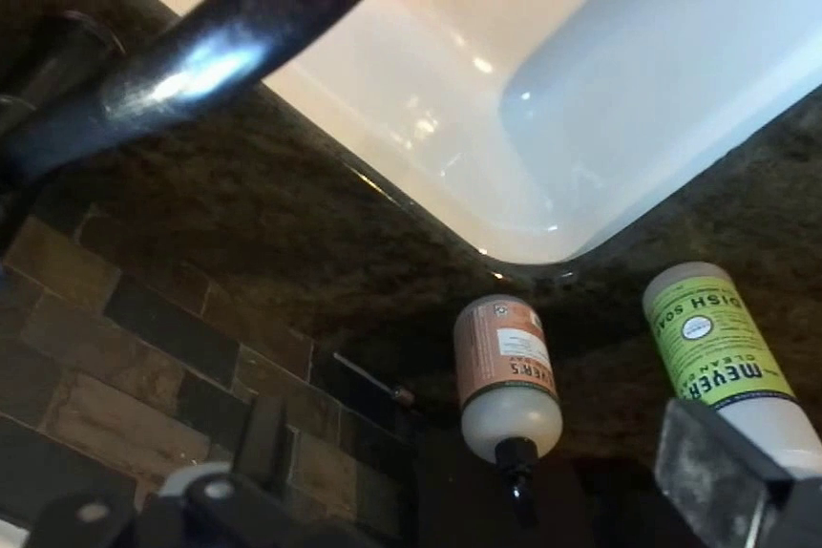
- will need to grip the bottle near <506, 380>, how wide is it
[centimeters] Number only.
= 6.4
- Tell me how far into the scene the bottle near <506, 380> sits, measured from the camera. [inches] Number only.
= 18.3
